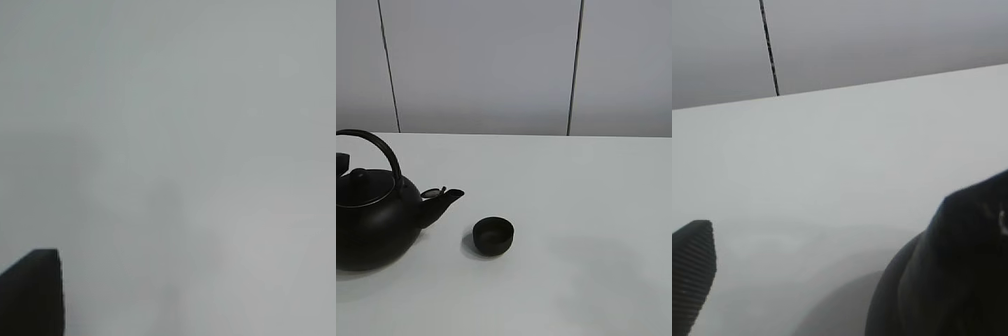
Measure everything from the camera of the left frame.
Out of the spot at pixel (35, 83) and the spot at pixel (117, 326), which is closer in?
The spot at pixel (117, 326).
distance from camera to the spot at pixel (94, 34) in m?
0.528 m.
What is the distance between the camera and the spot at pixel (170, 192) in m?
0.430 m.
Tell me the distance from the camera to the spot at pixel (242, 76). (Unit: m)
0.484 m.
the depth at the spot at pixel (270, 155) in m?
0.439 m.
